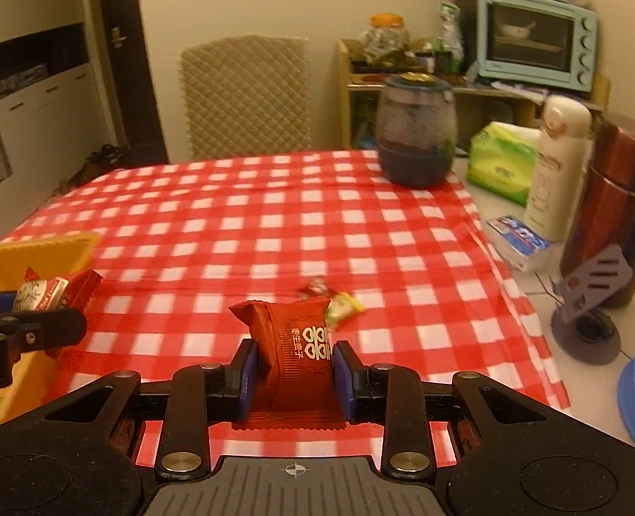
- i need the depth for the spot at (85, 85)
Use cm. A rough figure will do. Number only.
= 253
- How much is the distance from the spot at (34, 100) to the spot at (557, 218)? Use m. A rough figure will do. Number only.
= 2.89
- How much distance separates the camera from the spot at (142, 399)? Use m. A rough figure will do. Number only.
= 0.08
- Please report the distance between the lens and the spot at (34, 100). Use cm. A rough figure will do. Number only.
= 197
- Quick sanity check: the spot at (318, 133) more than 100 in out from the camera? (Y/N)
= N
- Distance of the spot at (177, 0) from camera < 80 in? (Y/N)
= Y
